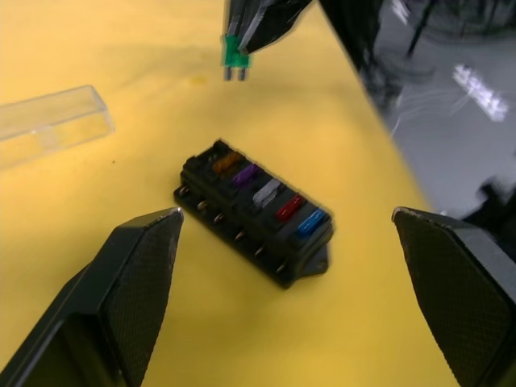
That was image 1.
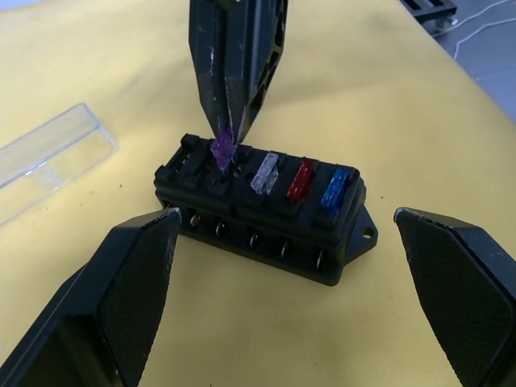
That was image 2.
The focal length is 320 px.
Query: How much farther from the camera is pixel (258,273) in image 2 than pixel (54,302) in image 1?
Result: 9.0 cm
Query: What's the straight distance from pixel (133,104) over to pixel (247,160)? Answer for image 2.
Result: 13.2 cm
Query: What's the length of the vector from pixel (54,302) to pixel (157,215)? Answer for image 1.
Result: 3.7 cm
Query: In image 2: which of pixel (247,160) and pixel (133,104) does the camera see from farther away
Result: pixel (133,104)
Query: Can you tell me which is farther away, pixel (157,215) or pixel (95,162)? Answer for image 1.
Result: pixel (95,162)
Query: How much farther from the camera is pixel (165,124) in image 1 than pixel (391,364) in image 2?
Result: 13.0 cm
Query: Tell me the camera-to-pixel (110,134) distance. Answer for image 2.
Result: 21.9 cm
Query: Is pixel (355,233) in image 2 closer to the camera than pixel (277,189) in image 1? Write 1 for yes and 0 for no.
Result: 1
